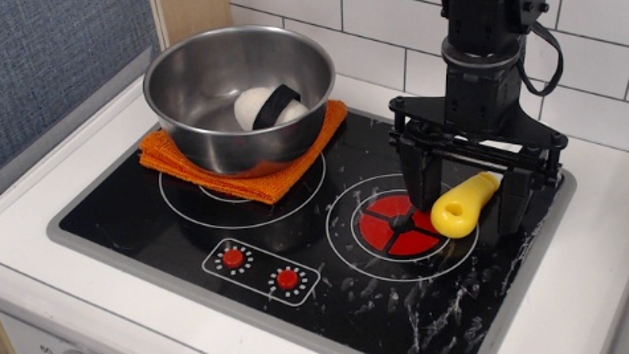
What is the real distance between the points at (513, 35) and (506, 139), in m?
0.055
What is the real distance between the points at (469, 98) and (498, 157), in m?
0.042
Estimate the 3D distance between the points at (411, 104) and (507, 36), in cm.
7.5
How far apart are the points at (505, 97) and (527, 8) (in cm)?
5.4
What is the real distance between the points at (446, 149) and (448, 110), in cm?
3.0
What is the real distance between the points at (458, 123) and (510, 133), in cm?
2.8
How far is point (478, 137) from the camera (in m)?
0.439
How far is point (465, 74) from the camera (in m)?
0.421
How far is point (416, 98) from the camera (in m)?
0.468
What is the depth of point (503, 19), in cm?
39.6
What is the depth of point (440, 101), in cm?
46.5
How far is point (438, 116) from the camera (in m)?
0.453
